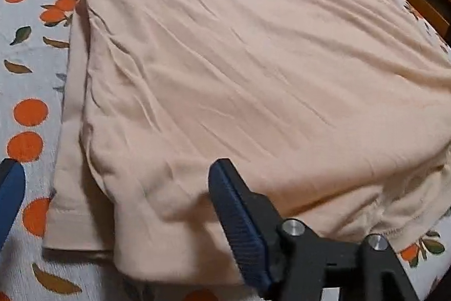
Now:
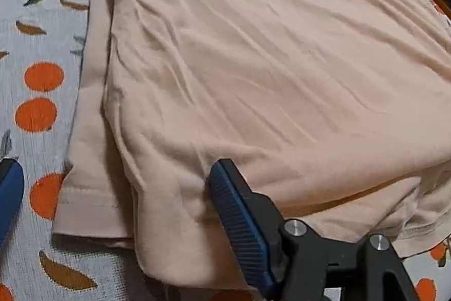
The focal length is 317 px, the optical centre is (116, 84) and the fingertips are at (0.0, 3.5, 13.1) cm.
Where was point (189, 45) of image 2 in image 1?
[156, 79]
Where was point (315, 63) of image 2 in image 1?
[277, 84]
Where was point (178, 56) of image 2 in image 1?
[147, 89]
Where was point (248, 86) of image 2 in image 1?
[209, 113]
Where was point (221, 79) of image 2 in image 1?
[185, 108]
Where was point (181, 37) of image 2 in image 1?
[149, 71]
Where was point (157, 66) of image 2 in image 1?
[127, 100]
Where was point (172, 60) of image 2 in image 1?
[141, 93]
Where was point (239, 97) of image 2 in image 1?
[201, 123]
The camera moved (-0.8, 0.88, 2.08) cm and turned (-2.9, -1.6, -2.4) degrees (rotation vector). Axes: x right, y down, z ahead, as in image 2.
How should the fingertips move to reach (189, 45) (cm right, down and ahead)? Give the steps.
Same point in image 1: (156, 79)
Lens distortion: too large to triangulate
Estimated depth: about 15.0 cm
Right of the camera = (x - centre x) * depth / focal length = (189 - 116) * 15.0 / 317 = 3.5 cm
Down from the camera = (y - centre y) * depth / focal length = (45 - 84) * 15.0 / 317 = -1.8 cm
Offset = (right, down, depth) - fingertips = (3.5, -1.8, 15.0) - (0.0, 3.5, 13.1) = (3.5, -5.3, 1.9) cm
Is that point where the fingertips would close? no
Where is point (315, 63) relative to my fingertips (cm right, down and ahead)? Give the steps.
Same point in image 1: (277, 84)
Lens distortion: too large to triangulate
Estimated depth: about 15.6 cm
Right of the camera: about 11.5 cm
Down from the camera: about -1.2 cm
Offset = (right, down, depth) - fingertips = (11.5, -1.2, 15.6) - (0.0, 3.5, 13.1) = (11.5, -4.7, 2.5) cm
Is that point where the fingertips would close? no
